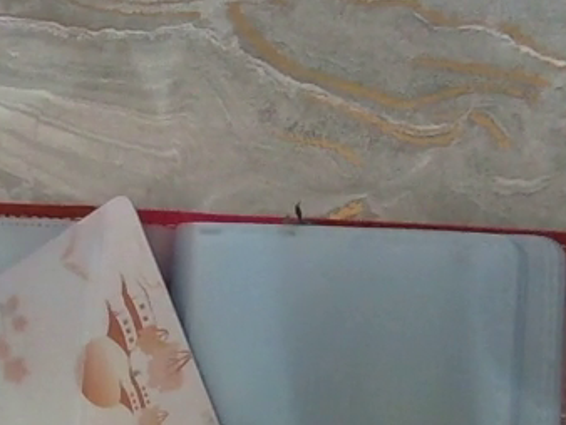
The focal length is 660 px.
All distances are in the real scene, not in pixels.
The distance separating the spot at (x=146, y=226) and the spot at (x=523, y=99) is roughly 3 inches.
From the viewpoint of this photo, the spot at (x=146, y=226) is 5 inches away.
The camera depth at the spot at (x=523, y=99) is 5 inches.
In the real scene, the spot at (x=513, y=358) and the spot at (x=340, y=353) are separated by 1 inch, point to point.
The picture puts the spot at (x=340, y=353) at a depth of 4 inches.
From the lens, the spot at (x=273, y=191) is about 5 inches away.
